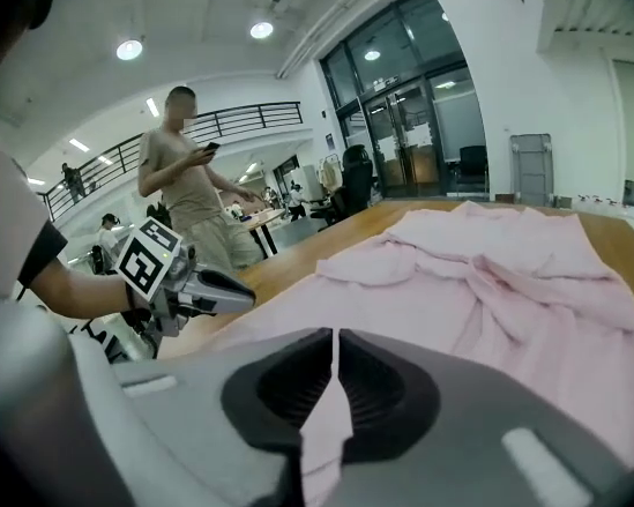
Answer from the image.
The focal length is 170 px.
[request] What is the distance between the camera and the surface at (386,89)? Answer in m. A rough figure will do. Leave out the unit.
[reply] 2.7
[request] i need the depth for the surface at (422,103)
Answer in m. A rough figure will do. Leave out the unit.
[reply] 2.4
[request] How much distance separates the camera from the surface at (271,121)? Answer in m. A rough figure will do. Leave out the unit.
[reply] 4.4
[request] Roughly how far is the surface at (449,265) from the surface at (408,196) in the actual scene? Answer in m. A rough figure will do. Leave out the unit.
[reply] 4.4
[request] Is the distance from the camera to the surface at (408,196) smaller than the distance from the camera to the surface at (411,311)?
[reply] No
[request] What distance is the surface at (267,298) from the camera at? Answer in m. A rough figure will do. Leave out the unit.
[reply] 0.4
